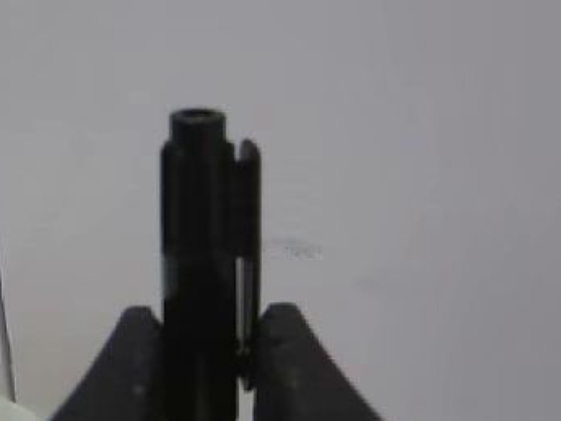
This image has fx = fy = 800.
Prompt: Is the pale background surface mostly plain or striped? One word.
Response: Plain

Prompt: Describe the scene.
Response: A dark, pen-like object with a clip stands upright between two dark gripper fingers at the bottom of the view. Behind it is a plain, pale grey surface with a faint smudge. The image is rather blurry.

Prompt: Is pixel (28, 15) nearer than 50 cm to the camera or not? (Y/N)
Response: Y.

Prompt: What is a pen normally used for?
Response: It is normally used for writing or drawing.

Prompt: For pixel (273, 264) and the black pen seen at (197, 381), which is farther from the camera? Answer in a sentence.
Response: I'd go with pixel (273, 264).

